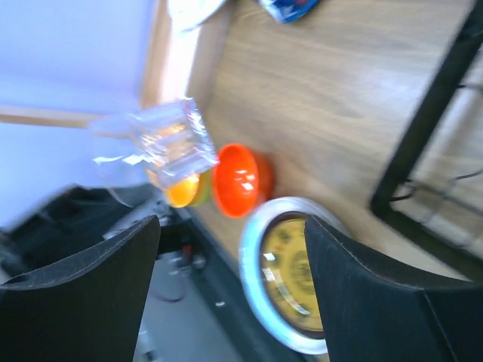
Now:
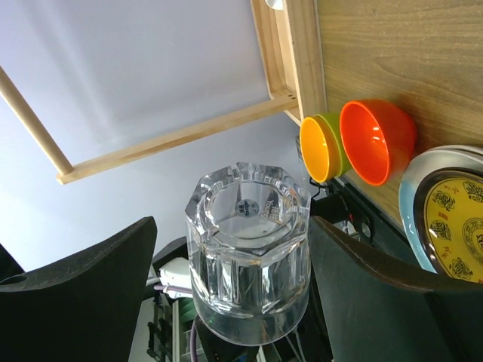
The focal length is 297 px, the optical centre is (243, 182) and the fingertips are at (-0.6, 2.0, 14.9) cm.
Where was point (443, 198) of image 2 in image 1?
[282, 235]
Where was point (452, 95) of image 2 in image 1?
[303, 163]
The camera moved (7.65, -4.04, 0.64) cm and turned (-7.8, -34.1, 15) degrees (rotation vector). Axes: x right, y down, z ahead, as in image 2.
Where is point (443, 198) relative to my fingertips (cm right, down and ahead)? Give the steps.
In image 1: (282, 235)
Lens distortion: small
Corrected for the turn = (282, 235) rotated by (7.8, 34.1, -15) degrees = (515, 159)
Disparity in x = 515 - 443 = 72 px
Pixels from centre = 515 - 243 = 272 px
Depth = (focal length × move right - pixels from centre × move ahead) / disparity = (297 × 7.65 - 272 × 0.64) / 72 = (2272.05 - 174.08) / 72 = 2097.97 / 72 = 29.1 cm
Right of the camera ≈ 19.8 cm
Down from the camera ≈ 1.6 cm
From the fingertips = (right, down, depth) - fingertips = (19.8, 1.6, 29.1) - (-0.6, 2.0, 14.9) = (20.4, -0.4, 14.2) cm
Between the fingers? no
